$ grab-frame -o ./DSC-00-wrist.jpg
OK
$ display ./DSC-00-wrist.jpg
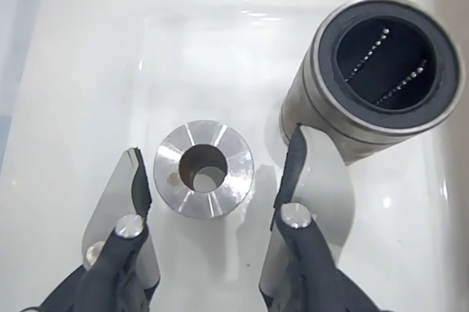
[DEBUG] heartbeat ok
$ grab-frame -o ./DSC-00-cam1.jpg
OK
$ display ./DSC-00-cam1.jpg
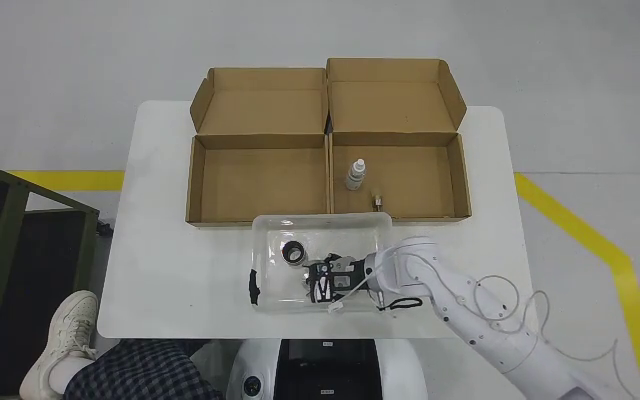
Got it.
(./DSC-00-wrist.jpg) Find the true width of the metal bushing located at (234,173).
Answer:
3.8 cm
